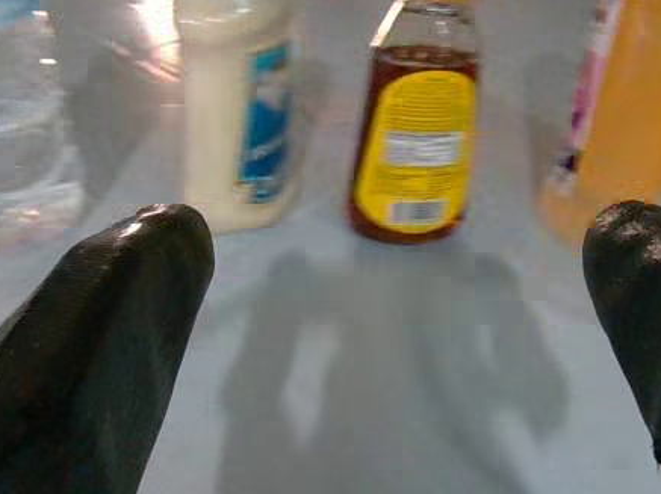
(1) Point [114, 313] is how far from the camera?
1) 6.9 cm
2) 19.7 cm
3) 33.2 cm
4) 11.7 cm
Solution: 1)
(2) Estimate the true distance between point [114, 313] and point [24, 210].
1) 12.5 cm
2) 33.4 cm
3) 54.8 cm
4) 20.4 cm
Solution: 4)
(3) Let me know the depth of point [214, 73].
1) 10.3 cm
2) 22.4 cm
Solution: 2)
(4) Give the depth of point [428, 30] relative to the camera.
1) 11.1 cm
2) 5.5 cm
3) 22.5 cm
4) 2.7 cm
Solution: 3)
(5) How far does point [102, 216] lie from the point of view of this shot?
1) 44.1 cm
2) 17.7 cm
3) 28.0 cm
Solution: 3)
(6) Point [24, 210] farther than point [549, 469] by?
1) 6.0 cm
2) 20.6 cm
3) 11.1 cm
4) 3.2 cm
Solution: 1)
